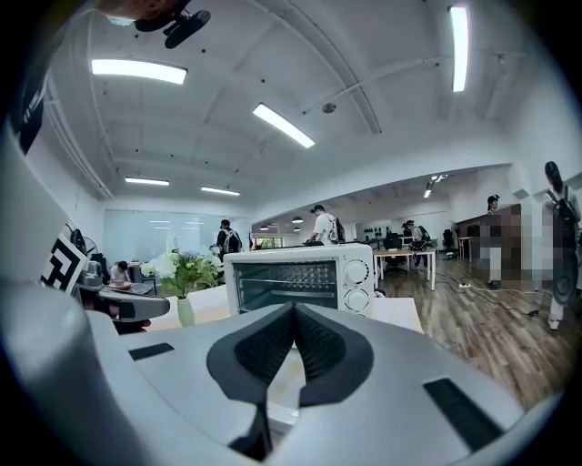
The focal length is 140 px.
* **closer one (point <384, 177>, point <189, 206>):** point <384, 177>
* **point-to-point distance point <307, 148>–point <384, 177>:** 2.27 meters
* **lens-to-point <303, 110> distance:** 2.32 meters
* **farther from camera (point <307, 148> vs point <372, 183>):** point <307, 148>
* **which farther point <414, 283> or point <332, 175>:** point <332, 175>
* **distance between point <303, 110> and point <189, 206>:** 4.66 meters
